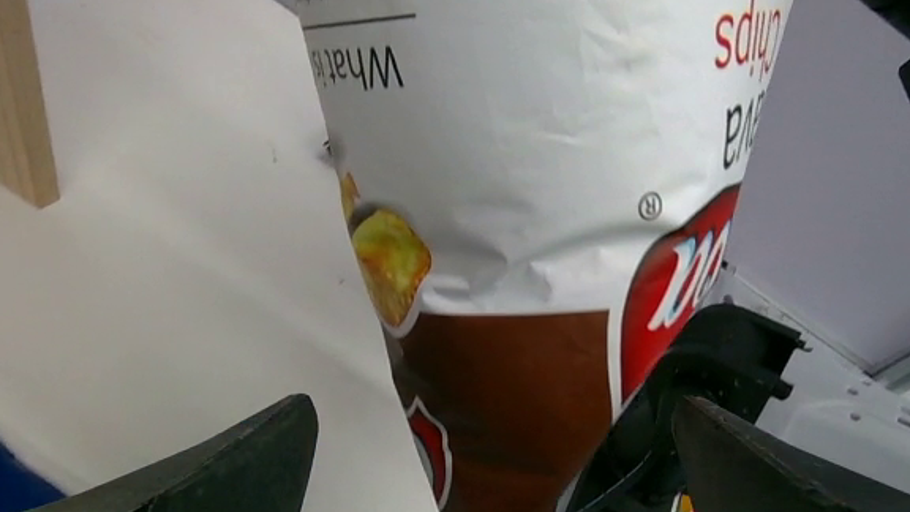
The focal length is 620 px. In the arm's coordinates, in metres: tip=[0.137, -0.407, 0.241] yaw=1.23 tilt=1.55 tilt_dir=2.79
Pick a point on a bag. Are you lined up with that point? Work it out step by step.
Bag: pixel (542, 117)
Spot straight below the gripper: (499, 417)
Gap right in the image ≈ -0.021 m, after correcting for the viewing angle (in raw pixels, the point is right of the landing spot)
Gap up in the image ≈ 0.022 m
Image right, in the arm's axes = (cos(yaw), sin(yaw)) = (cos(1.23), sin(1.23)) = (0.334, 0.942)
Image up, in the arm's axes = (-sin(yaw), cos(yaw)) = (-0.942, 0.334)
Move = gap right * image right + gap up * image up = -0.021 * (0.334, 0.942) + 0.022 * (-0.942, 0.334) = (-0.028, -0.012) m
New position = tip + move = (0.137, -0.407) + (-0.028, -0.012) = (0.109, -0.419) m
Distance to move = sqrt((-0.028)^2 + (-0.012)^2) = 0.030 m
Lined up (within 0.02 m)? 0.030 >= 0.02, so no
